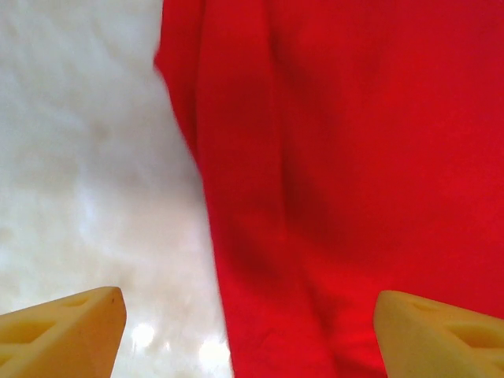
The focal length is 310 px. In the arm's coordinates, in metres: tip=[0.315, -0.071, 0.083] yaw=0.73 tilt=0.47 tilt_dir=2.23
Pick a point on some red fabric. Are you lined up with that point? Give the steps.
Red fabric: at (342, 121)
Where the gripper would land: (244, 260)
Gap right in the picture: about 0.051 m
Gap up in the picture: about 0.072 m
Picture right, in the arm's axes = (cos(yaw), sin(yaw)) = (cos(0.73), sin(0.73)) = (0.745, 0.667)
Picture up, in the arm's axes = (-sin(yaw), cos(yaw)) = (-0.667, 0.745)
Move = gap right * picture right + gap up * picture up = 0.051 * (0.745, 0.667) + 0.072 * (-0.667, 0.745) = (-0.010, 0.088) m
Target = tip + move = (0.315, -0.071) + (-0.010, 0.088) = (0.305, 0.017) m
Distance to move = sqrt((-0.010)^2 + 0.088^2) = 0.089 m
Lined up (within 0.02 m)? 0.089 >= 0.02, so no
